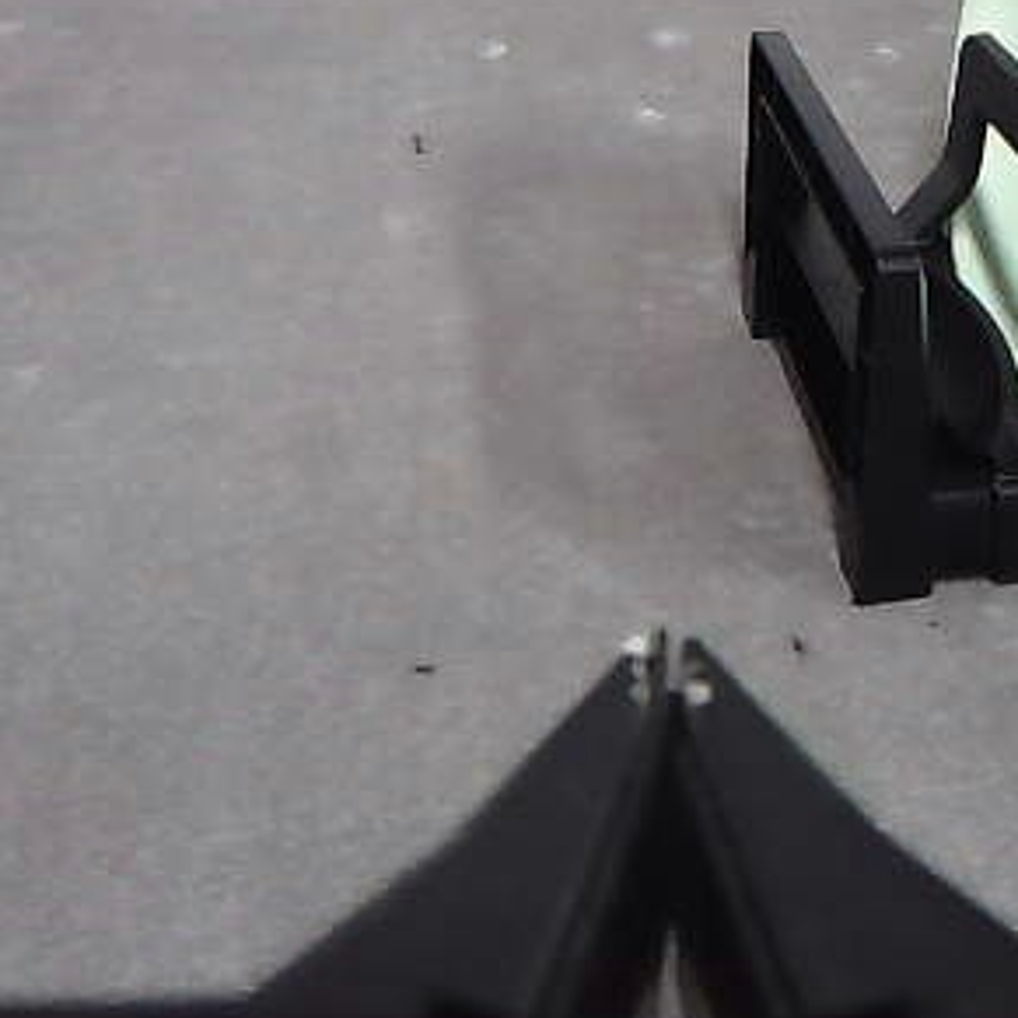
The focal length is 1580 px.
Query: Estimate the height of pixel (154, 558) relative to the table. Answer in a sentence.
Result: Its height is 0.0 inches.
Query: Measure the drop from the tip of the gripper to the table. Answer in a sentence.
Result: The tips are 4.6 inches up.
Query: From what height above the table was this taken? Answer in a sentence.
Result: The camera is at 8.4 inches.
